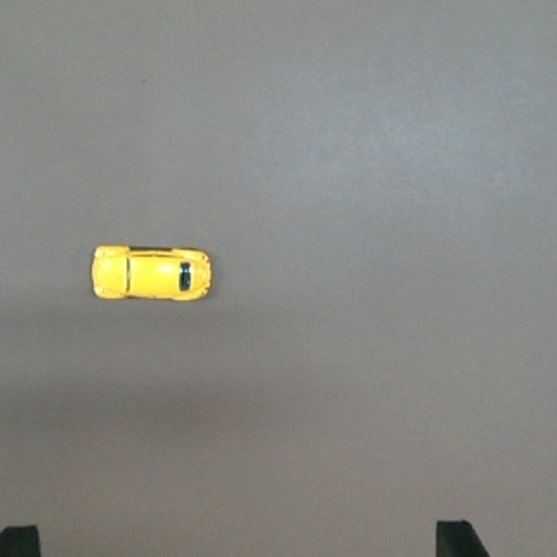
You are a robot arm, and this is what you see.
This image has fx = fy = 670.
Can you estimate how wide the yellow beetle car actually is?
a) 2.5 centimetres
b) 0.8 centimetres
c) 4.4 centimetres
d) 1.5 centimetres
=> c
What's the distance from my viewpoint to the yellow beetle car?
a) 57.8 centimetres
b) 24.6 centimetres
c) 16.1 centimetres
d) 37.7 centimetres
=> a
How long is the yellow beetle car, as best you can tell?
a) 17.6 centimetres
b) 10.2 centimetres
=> b
